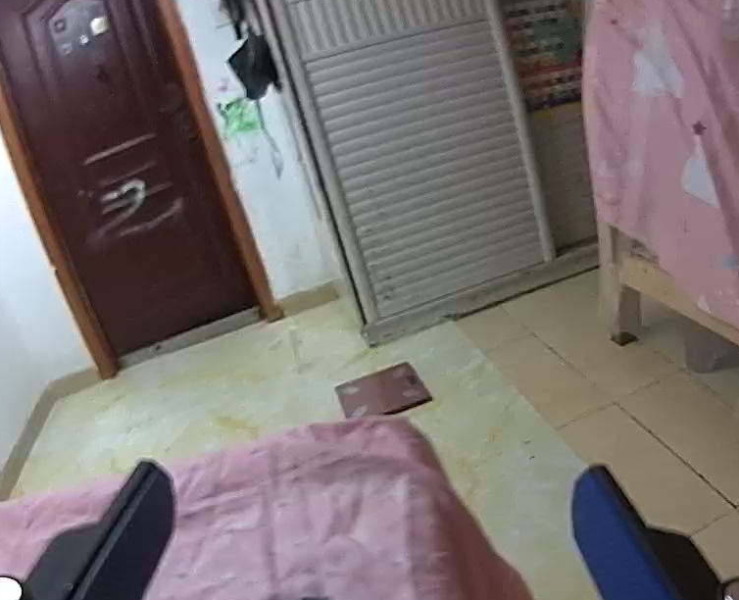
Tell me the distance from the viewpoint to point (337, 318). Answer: around 255.3 centimetres
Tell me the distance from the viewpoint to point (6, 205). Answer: around 230.6 centimetres
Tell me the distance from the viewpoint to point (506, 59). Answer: around 197.8 centimetres
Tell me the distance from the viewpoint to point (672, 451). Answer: around 126.5 centimetres
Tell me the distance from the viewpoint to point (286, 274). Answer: around 270.8 centimetres
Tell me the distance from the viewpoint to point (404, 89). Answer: around 194.9 centimetres
